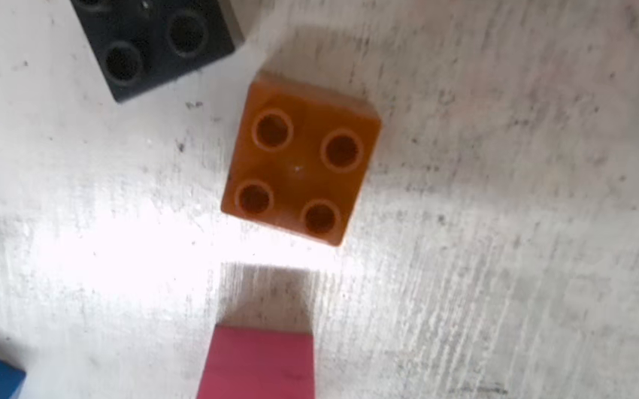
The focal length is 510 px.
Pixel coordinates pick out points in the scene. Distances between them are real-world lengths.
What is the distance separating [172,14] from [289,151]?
39 millimetres

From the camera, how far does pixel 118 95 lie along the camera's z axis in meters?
0.115

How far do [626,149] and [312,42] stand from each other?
8.5cm

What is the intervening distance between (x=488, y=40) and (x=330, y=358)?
0.096 meters

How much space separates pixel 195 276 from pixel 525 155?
0.320 feet

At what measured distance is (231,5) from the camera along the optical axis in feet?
0.422

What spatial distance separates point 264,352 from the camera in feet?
0.492

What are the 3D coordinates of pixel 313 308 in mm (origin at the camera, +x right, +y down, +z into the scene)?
(-3, 31, 159)

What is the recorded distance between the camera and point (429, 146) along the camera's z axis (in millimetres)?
145

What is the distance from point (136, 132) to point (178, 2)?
1.63 inches

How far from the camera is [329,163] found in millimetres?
120

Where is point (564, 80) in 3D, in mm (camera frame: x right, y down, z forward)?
(59, -28, 141)

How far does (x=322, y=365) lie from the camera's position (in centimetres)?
16.6

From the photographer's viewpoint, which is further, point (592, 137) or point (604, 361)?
point (604, 361)

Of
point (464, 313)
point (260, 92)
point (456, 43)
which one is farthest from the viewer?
point (464, 313)

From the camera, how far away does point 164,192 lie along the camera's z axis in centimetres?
14.3

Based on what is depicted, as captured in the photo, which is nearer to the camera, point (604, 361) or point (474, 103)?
point (474, 103)

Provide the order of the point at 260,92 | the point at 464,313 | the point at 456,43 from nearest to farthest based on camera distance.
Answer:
the point at 260,92 → the point at 456,43 → the point at 464,313

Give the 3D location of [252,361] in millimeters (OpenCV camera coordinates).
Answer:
(-20, 44, 145)

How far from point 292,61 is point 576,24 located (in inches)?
2.69

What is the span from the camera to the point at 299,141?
0.396 feet

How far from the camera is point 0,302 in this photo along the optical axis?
5.97 inches

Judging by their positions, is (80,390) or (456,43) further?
(80,390)
